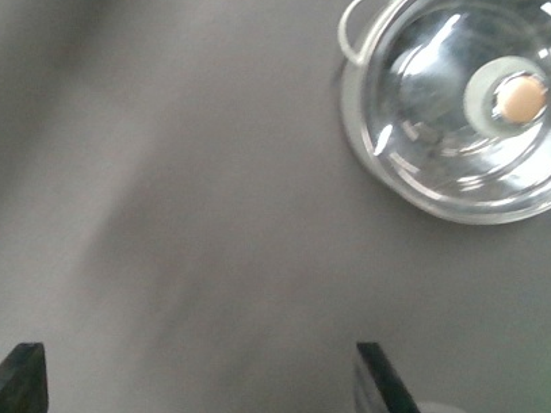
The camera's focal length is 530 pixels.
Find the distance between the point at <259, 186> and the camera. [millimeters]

Close to 642 mm.

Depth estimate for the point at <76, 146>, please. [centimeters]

Somewhere near 62.8 cm.

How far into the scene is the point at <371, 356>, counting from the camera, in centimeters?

The depth is 14.5 cm.

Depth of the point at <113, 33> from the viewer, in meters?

0.597 m from the camera.

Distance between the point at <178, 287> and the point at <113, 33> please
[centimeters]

32.6 cm or so.

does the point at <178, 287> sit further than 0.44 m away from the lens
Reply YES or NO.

YES.

